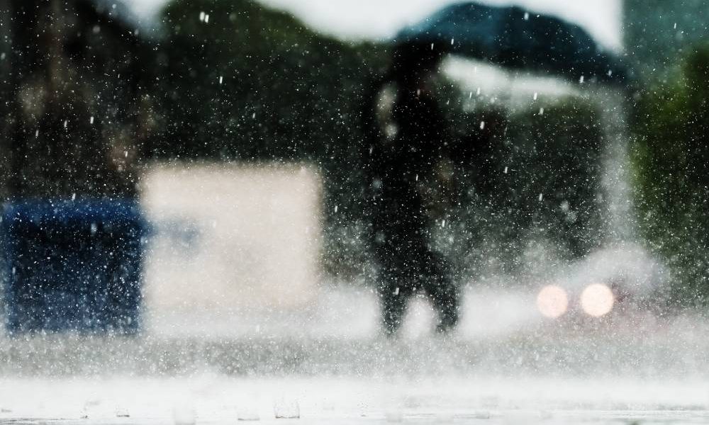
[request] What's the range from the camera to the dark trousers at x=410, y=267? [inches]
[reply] 175.8 in
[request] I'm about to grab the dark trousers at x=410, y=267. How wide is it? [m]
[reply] 0.388 m
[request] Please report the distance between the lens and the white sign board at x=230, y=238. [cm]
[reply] 449.2 cm
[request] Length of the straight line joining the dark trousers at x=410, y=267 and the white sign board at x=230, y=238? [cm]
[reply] 108.9 cm
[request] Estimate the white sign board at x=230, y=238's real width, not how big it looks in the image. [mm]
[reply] 1036 mm
